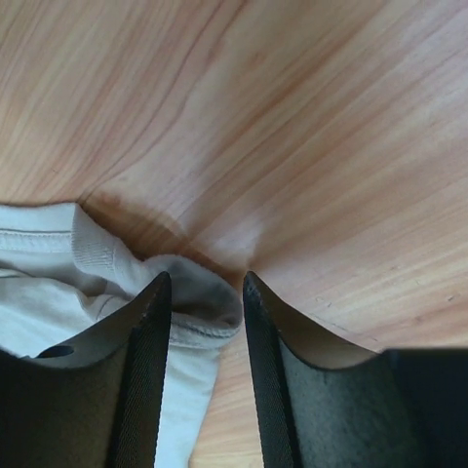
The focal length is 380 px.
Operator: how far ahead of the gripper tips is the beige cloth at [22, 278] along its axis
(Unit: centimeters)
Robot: approx. 2.2 centimeters
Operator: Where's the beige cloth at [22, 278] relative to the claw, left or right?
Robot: left
